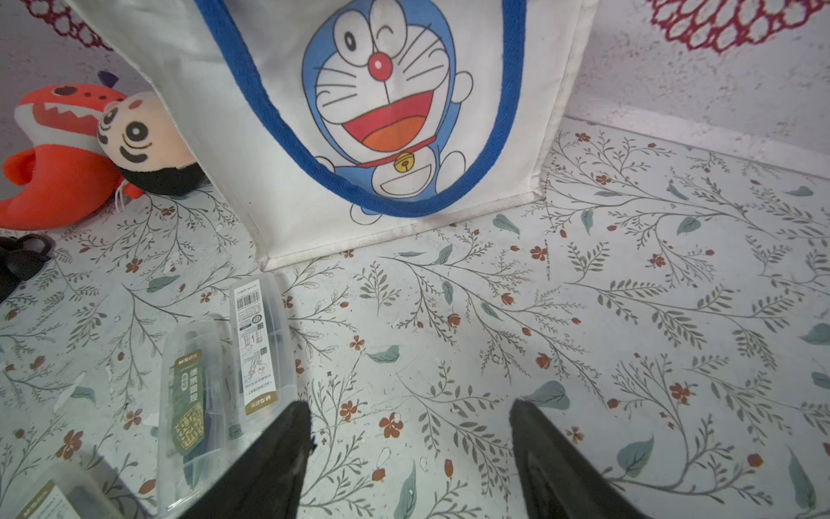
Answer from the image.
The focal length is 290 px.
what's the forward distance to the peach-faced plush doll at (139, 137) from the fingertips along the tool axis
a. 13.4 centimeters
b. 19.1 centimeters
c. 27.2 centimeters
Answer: c
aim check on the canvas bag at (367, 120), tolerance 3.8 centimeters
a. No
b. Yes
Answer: a
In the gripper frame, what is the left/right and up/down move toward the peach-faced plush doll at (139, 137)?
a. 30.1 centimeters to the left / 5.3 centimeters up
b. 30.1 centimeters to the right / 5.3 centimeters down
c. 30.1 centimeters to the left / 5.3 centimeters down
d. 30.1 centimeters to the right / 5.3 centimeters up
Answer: a
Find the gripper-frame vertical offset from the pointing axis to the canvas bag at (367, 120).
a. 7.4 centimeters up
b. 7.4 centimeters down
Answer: a
